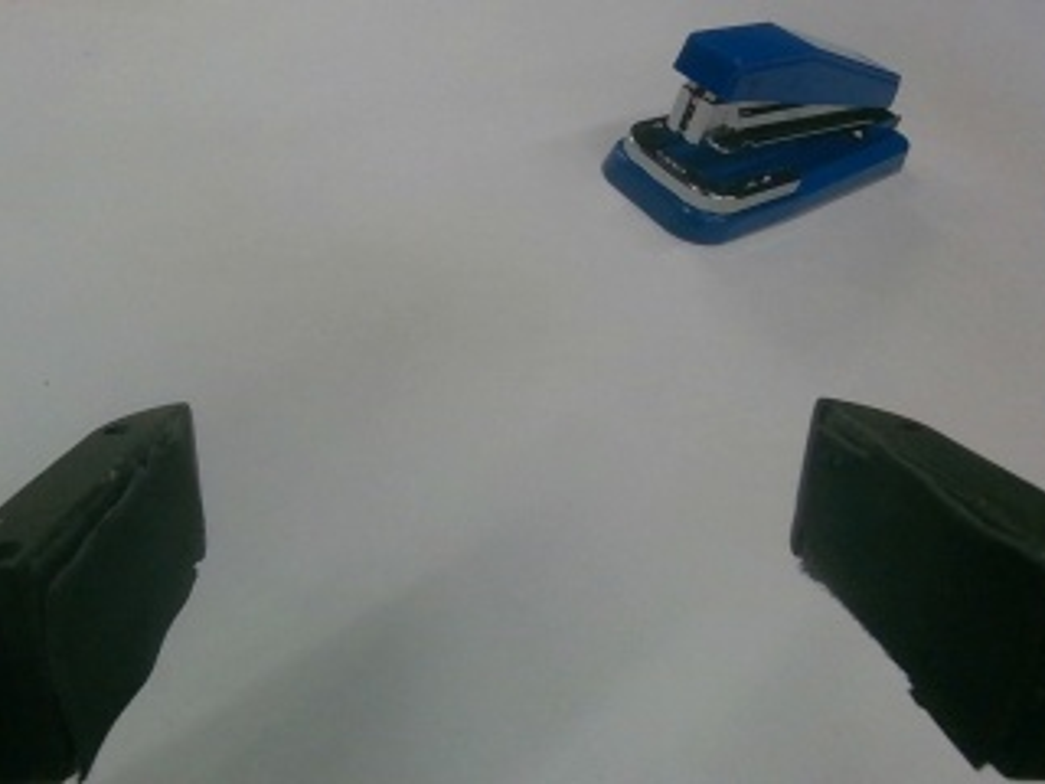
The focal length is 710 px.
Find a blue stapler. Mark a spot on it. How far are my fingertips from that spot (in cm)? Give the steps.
Where the fingertips would meet: at (488, 439), depth ≈ 11.4 cm
Blue stapler: at (775, 138), depth ≈ 25.2 cm
Forward = object depth − fingertip depth = 25.2 − 11.4 = 13.8 cm
Right of the fingertips ≈ 11.4 cm
Down from the fingertips ≈ -9.8 cm
Distance = √(forward² + right² + down²) = √(13.8² + 11.4² + (-9.8)²) = 20.4 cm
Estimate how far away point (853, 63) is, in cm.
24.8
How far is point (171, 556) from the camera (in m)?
0.09
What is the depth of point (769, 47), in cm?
22.8
